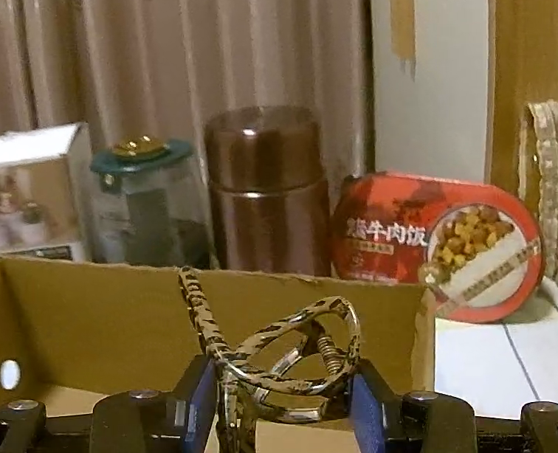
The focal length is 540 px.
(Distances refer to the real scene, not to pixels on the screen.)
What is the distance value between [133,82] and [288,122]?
1054mm

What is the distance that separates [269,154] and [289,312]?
16.9cm

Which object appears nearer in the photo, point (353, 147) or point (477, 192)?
point (477, 192)

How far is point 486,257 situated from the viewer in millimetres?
483

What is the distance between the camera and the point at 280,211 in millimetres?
494

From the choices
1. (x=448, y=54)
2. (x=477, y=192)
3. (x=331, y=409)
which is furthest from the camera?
(x=448, y=54)

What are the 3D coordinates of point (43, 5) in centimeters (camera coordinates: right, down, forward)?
(-59.0, -55.8, 122.1)

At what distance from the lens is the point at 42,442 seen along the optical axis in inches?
3.22

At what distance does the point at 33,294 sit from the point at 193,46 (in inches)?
41.13

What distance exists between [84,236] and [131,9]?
1025 millimetres

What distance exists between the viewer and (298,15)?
4.385ft

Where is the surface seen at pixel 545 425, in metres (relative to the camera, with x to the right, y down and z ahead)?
(0.043, 0.032, 0.078)

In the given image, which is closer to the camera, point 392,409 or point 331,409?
point 392,409

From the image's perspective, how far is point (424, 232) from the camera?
0.51 m

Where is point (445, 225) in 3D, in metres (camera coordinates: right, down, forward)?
(0.155, -0.001, 0.499)

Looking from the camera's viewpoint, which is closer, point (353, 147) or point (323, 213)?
point (323, 213)

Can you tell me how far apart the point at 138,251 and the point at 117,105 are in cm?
97.7

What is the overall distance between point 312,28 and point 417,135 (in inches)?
22.98

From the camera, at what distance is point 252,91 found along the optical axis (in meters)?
1.36

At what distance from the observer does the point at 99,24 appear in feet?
4.27

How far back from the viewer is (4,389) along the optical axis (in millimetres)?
411

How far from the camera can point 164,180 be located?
0.52m

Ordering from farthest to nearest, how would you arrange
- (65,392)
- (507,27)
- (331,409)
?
(507,27)
(65,392)
(331,409)
